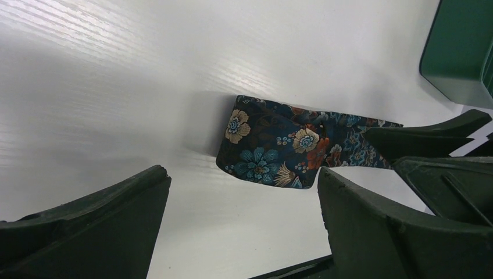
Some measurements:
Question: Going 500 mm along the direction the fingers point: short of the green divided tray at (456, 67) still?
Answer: no

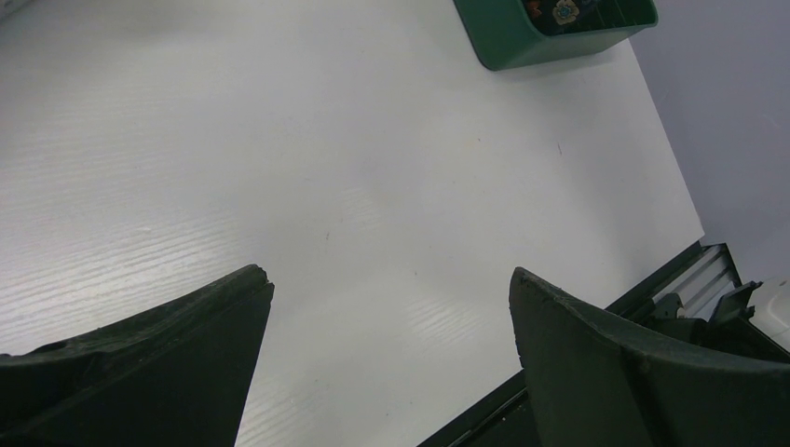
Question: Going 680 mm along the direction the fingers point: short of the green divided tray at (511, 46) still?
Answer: no

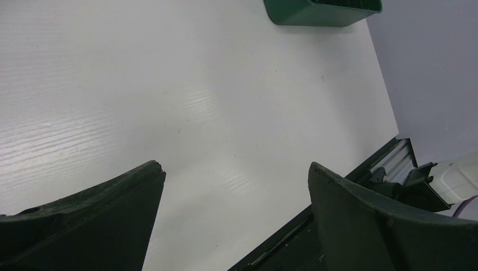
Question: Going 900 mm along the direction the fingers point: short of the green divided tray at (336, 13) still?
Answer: no

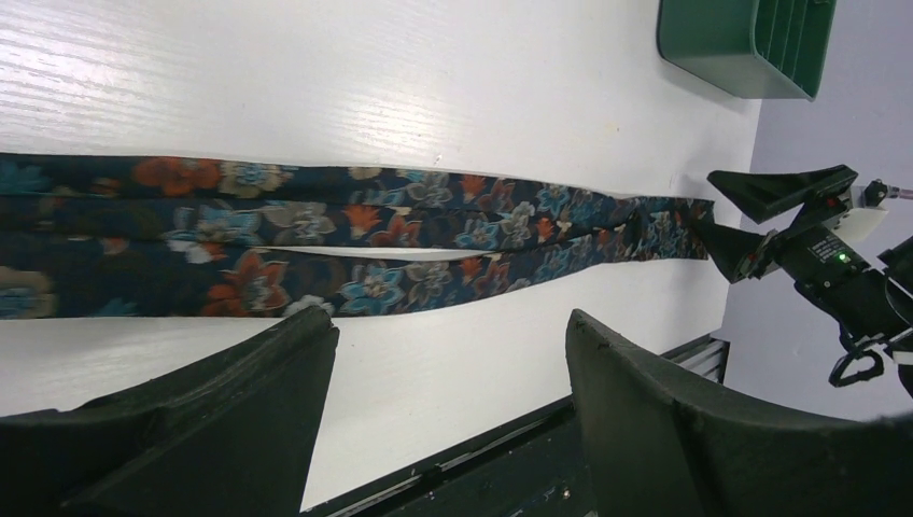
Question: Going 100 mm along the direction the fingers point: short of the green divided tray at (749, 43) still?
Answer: yes

